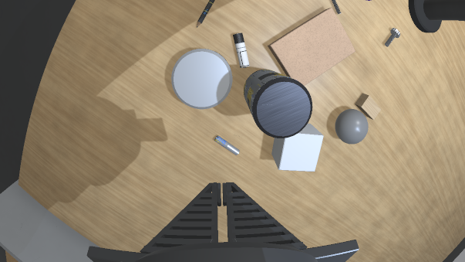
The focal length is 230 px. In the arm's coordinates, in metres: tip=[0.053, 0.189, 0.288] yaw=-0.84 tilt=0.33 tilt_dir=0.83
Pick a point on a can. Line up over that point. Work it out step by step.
Can: at (201, 79)
Where the gripper would land: (223, 102)
Error right in the picture ≈ -0.029 m
Error up in the picture ≈ 0.039 m
Picture right, in the arm's axes = (cos(yaw), sin(yaw)) = (cos(-0.84), sin(-0.84)) = (0.667, -0.745)
Picture up, in the arm's axes = (-sin(yaw), cos(yaw)) = (0.745, 0.667)
Move = error right × picture right + error up × picture up = -0.029 × (0.667, -0.745) + 0.039 × (0.745, 0.667) = (0.010, 0.048) m
New position = tip + move = (0.053, 0.189) + (0.010, 0.048) = (0.063, 0.237) m
Length of the move = √(0.010² + 0.048²) = 0.049 m
Lined up before moving (within 0.02 m)? 0.049 ≥ 0.02, so no
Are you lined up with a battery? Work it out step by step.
Battery: at (227, 145)
Where the gripper would land: (223, 102)
Error right in the picture ≈ 0.005 m
Error up in the picture ≈ -0.068 m
Picture right, in the arm's axes = (cos(yaw), sin(yaw)) = (cos(-0.84), sin(-0.84)) = (0.667, -0.745)
Picture up, in the arm's axes = (-sin(yaw), cos(yaw)) = (0.745, 0.667)
Move = error right × picture right + error up × picture up = 0.005 × (0.667, -0.745) + (-0.068) × (0.745, 0.667) = (-0.047, -0.049) m
New position = tip + move = (0.053, 0.189) + (-0.047, -0.049) = (0.006, 0.140) m
Length of the move = √((-0.047)² + (-0.049)²) = 0.068 m
Lined up (within 0.02 m)? 0.068 ≥ 0.02, so no
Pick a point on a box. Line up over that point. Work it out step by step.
Box: at (312, 47)
Where the gripper would land: (223, 102)
Error right in the picture ≈ 0.129 m
Error up in the picture ≈ 0.087 m
Picture right, in the arm's axes = (cos(yaw), sin(yaw)) = (cos(-0.84), sin(-0.84)) = (0.667, -0.745)
Picture up, in the arm's axes = (-sin(yaw), cos(yaw)) = (0.745, 0.667)
Move = error right × picture right + error up × picture up = 0.129 × (0.667, -0.745) + 0.087 × (0.745, 0.667) = (0.151, -0.038) m
New position = tip + move = (0.053, 0.189) + (0.151, -0.038) = (0.204, 0.151) m
Length of the move = √(0.151² + (-0.038)²) = 0.156 m
Lined up before moving (within 0.02 m)? 0.156 ≥ 0.02, so no
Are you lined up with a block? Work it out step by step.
Block: at (298, 150)
Where the gripper would land: (223, 102)
Error right in the picture ≈ 0.106 m
Error up in the picture ≈ -0.056 m
Picture right, in the arm's axes = (cos(yaw), sin(yaw)) = (cos(-0.84), sin(-0.84)) = (0.667, -0.745)
Picture up, in the arm's axes = (-sin(yaw), cos(yaw)) = (0.745, 0.667)
Move = error right × picture right + error up × picture up = 0.106 × (0.667, -0.745) + (-0.056) × (0.745, 0.667) = (0.029, -0.116) m
New position = tip + move = (0.053, 0.189) + (0.029, -0.116) = (0.082, 0.073) m
Length of the move = √(0.029² + (-0.116)²) = 0.120 m
Lined up (within 0.02 m)? 0.120 ≥ 0.02, so no
